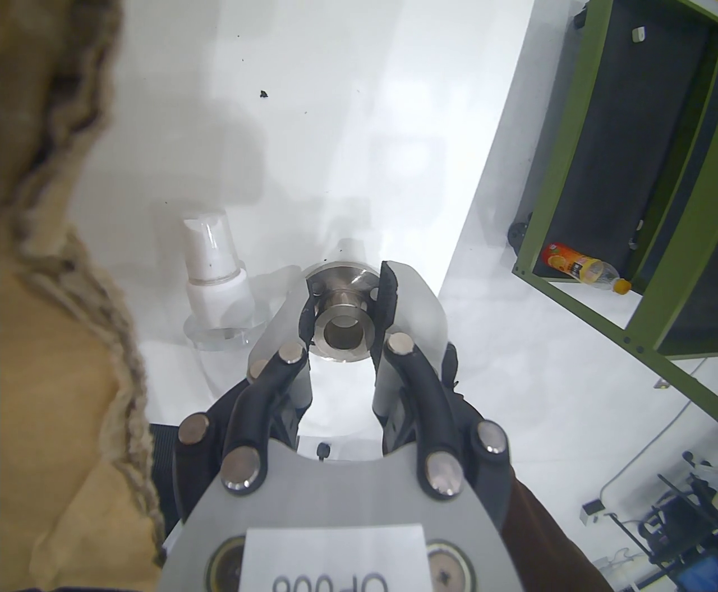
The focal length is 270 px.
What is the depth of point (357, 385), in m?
0.182
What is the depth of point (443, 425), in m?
0.065
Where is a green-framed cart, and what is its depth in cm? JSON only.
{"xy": [561, 168], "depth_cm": 57.5}
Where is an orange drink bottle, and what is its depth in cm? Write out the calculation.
Pixel: (584, 268)
Edge pixels: (580, 282), (591, 257)
Apparent span = √((591 − 580)² + (282 − 257)²) = 27 px
True span ≈ 6.3 cm
Depth = focal length × true span / apparent span = 270 × 6.3 / 27 = 63.0 cm
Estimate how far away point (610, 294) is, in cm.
90.0
